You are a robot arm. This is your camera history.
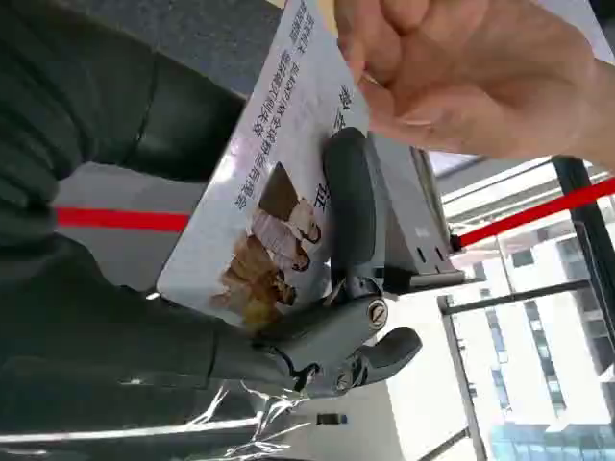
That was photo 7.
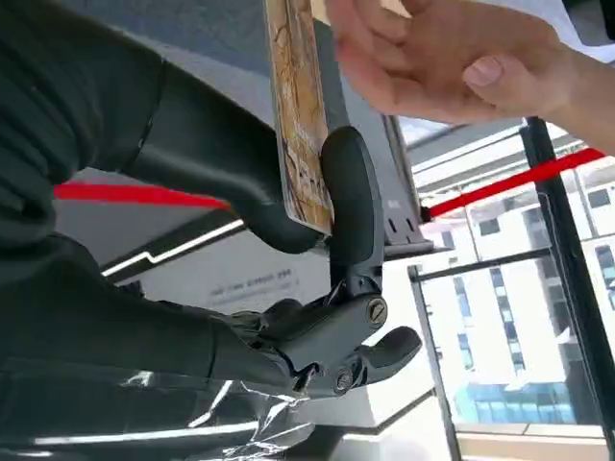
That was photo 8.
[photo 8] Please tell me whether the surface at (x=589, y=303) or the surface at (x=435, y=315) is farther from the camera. surface at (x=435, y=315)
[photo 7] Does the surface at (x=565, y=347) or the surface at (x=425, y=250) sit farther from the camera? surface at (x=565, y=347)
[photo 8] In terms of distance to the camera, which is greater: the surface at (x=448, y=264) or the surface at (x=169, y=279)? surface at (x=169, y=279)
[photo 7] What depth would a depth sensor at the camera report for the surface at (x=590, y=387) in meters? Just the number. 2.96
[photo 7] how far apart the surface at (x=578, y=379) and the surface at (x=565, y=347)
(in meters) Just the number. 0.26
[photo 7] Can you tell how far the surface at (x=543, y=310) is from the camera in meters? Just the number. 3.23
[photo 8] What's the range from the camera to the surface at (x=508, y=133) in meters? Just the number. 3.16
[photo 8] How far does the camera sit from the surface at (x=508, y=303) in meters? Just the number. 3.44
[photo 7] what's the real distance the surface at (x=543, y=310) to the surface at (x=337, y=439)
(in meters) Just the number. 1.93
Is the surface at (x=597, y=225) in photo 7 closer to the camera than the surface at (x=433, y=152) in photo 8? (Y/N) Y
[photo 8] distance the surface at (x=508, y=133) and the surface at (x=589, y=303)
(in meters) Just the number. 1.41
